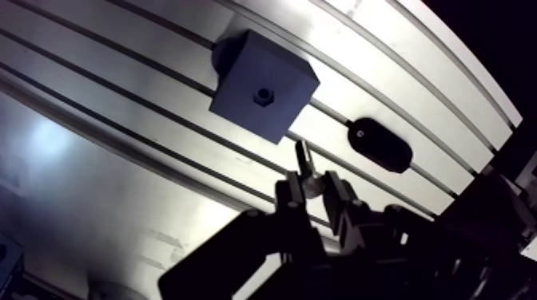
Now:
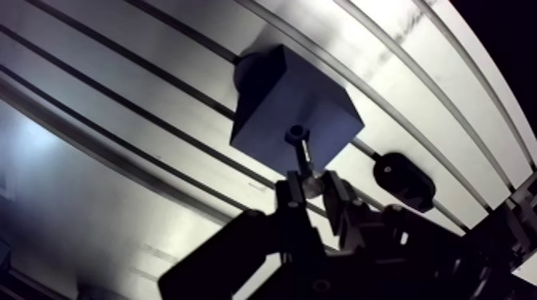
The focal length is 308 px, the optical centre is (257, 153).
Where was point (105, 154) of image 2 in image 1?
[109, 142]
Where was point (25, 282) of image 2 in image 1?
[38, 286]
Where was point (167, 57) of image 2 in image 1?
[156, 49]
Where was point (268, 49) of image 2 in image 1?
[238, 34]
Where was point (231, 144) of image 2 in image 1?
[210, 110]
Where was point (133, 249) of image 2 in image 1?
[137, 235]
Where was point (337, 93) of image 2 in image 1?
[297, 62]
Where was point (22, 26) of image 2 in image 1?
[33, 35]
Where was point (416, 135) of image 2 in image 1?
[384, 100]
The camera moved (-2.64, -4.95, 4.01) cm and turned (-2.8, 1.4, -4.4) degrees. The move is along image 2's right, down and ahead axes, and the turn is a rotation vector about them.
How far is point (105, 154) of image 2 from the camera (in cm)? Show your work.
Same point in image 1: (109, 142)
Lens distortion: too large to triangulate
Estimated depth ≈ 33.0 cm
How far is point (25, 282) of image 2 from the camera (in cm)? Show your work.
Same point in image 1: (38, 286)
Lens distortion: too large to triangulate
Estimated depth ≈ 53.7 cm
